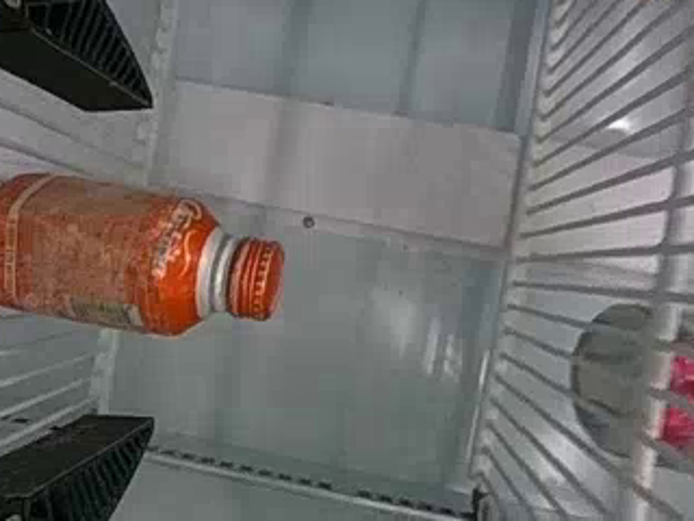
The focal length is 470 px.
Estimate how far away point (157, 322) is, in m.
0.195
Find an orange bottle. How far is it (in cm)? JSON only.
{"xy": [113, 255], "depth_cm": 19.0}
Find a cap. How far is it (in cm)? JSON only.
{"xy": [254, 281], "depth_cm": 20.2}
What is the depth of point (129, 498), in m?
0.275
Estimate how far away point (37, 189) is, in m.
0.203
